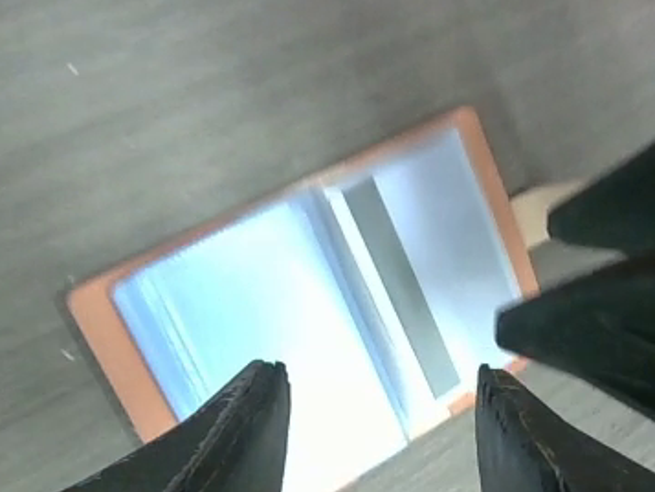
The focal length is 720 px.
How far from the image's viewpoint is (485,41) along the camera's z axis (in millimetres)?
279

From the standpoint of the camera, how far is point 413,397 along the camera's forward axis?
26.1 cm

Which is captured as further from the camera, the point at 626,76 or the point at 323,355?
the point at 626,76

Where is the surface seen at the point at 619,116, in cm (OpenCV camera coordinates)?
(12.7, -5.6, 30.6)

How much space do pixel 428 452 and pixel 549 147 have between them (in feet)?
0.435

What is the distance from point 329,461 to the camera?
0.808 feet

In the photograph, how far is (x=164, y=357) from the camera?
0.226m

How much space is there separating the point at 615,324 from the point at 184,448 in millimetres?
127

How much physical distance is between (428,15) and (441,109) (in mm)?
34

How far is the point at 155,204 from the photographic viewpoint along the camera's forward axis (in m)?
0.233

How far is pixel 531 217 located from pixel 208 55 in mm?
138

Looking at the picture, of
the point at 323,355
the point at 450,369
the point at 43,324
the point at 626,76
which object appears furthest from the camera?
the point at 626,76

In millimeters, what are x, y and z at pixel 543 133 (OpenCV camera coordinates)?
(88, -46, 291)

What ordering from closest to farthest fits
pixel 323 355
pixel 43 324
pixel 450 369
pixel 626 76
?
pixel 43 324
pixel 323 355
pixel 450 369
pixel 626 76

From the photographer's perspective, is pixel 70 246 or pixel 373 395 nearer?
pixel 70 246

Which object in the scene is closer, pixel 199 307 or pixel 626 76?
pixel 199 307

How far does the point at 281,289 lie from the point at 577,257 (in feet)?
0.441

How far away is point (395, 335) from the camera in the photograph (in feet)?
0.843

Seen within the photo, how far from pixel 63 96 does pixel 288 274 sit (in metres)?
0.086

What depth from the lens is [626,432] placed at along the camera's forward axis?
0.312 metres

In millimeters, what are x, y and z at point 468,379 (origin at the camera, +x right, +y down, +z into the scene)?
(54, 51, 270)

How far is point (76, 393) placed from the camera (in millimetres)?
224

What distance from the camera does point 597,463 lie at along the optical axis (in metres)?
0.087
